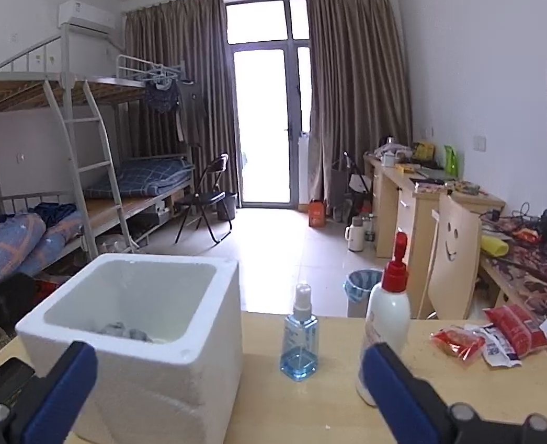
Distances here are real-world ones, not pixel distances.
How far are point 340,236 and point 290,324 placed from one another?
8.927 ft

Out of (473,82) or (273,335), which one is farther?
(473,82)

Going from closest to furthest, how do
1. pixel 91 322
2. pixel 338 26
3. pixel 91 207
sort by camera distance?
pixel 91 322 → pixel 91 207 → pixel 338 26

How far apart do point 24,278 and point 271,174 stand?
3.759 meters

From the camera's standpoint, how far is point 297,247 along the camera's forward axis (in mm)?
2755

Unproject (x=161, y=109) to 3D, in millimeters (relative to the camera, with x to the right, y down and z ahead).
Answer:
(-975, -1037, 2644)

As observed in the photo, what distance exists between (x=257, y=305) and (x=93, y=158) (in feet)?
8.347

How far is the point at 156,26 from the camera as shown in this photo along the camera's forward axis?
10.647 ft

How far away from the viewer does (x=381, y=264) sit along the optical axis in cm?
241.3

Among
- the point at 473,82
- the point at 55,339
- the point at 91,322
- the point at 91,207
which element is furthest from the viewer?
the point at 91,207

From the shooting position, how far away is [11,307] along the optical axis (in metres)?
0.104

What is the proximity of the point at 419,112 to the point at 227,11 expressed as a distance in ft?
8.065

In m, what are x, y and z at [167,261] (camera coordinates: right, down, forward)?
(-0.118, 0.044, 0.344)

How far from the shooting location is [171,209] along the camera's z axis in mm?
3258

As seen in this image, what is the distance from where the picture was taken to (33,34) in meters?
1.951

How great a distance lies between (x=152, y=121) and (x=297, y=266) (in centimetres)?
258.2

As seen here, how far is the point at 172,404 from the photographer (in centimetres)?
20.5

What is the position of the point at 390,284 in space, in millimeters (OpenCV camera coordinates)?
(120, 61, 307)

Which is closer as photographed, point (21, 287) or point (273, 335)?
point (21, 287)

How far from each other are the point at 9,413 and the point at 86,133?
3.625 meters

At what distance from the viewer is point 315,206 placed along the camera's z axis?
10.672 feet

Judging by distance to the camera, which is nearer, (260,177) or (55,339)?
(55,339)

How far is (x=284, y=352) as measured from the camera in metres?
0.383
